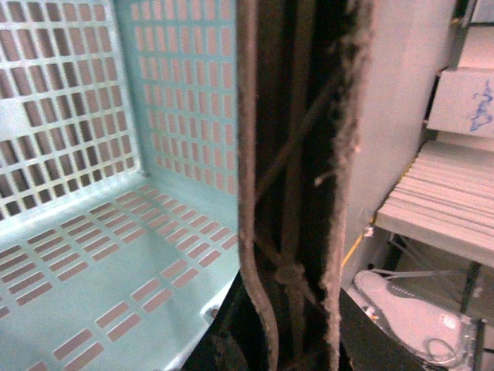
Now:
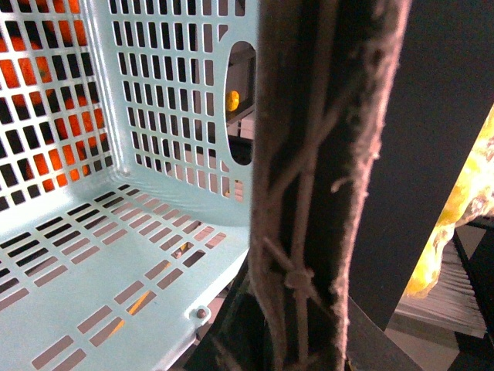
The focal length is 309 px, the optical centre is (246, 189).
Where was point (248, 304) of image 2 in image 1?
on the gripper
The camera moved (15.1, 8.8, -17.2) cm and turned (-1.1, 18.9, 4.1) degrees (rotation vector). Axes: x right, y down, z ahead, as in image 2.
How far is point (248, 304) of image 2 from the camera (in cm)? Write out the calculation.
In image 1: it moves with the camera, so can't triangulate
Depth by eye ≈ 6.5 cm
